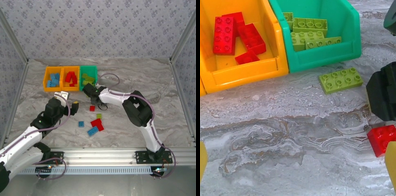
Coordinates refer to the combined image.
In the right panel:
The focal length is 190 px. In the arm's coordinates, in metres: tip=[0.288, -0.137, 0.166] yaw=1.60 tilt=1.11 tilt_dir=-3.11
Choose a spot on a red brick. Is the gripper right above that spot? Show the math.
Red brick: pixel (383, 139)
Spot straight below the gripper: (293, 194)
Offset right in the picture ~ 0.111 m
Offset up in the picture ~ 0.059 m
Picture right, in the arm's axes = (cos(yaw), sin(yaw)) = (cos(1.60), sin(1.60)) = (-0.029, 1.000)
Picture up, in the arm's axes = (-sin(yaw), cos(yaw)) = (-1.000, -0.029)
Move = offset right * picture right + offset up * picture up = 0.111 * (-0.029, 1.000) + 0.059 * (-1.000, -0.029) = (-0.062, 0.109) m
Target = tip + move = (0.288, -0.137) + (-0.062, 0.109) = (0.226, -0.028) m
Length of the move = sqrt((-0.062)**2 + 0.109**2) = 0.125 m
Lined up (within 0.02 m)? 0.125 >= 0.02, so no
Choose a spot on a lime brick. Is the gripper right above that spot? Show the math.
Lime brick: pixel (340, 80)
Spot straight below the gripper: (293, 194)
Offset right in the picture ~ 0.070 m
Offset up in the picture ~ 0.152 m
Picture right, in the arm's axes = (cos(yaw), sin(yaw)) = (cos(1.60), sin(1.60)) = (-0.029, 1.000)
Picture up, in the arm's axes = (-sin(yaw), cos(yaw)) = (-1.000, -0.029)
Move = offset right * picture right + offset up * picture up = 0.070 * (-0.029, 1.000) + 0.152 * (-1.000, -0.029) = (-0.154, 0.066) m
Target = tip + move = (0.288, -0.137) + (-0.154, 0.066) = (0.134, -0.071) m
Length of the move = sqrt((-0.154)**2 + 0.066**2) = 0.168 m
Lined up (within 0.02 m)? 0.168 >= 0.02, so no
